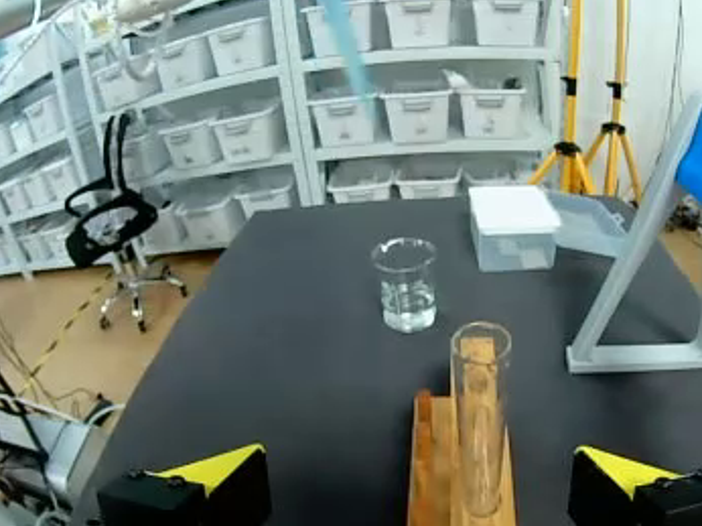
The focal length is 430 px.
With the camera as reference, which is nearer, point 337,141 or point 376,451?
point 376,451

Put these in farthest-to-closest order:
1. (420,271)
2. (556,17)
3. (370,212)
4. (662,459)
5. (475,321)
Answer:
(556,17), (370,212), (475,321), (420,271), (662,459)

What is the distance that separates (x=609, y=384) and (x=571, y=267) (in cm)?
20.8

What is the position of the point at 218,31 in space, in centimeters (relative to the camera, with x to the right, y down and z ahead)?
(-63.3, -103.9, 167.1)

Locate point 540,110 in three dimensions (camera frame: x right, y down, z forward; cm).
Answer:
(96.1, -82.6, 199.9)

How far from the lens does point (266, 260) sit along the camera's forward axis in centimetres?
64.2

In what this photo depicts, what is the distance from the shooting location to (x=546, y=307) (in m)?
0.449

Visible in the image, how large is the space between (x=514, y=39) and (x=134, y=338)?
213.6 centimetres

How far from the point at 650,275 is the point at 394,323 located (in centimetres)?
34.7

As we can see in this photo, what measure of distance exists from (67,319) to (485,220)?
8.109ft

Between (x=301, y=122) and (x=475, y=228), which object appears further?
(x=301, y=122)

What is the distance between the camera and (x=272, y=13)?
62.97 inches

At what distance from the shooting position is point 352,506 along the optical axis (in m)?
0.291

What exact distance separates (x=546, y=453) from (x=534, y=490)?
37 millimetres

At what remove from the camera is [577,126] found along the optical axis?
2.025 m

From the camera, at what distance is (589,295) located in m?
0.452

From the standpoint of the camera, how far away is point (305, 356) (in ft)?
1.478

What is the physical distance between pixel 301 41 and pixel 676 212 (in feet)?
7.421

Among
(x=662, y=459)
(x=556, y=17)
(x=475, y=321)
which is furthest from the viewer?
(x=556, y=17)

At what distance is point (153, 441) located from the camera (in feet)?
1.229

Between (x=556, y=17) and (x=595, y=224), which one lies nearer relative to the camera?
(x=595, y=224)

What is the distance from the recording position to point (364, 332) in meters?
0.469

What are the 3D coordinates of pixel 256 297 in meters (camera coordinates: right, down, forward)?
(-0.126, 0.044, 0.562)
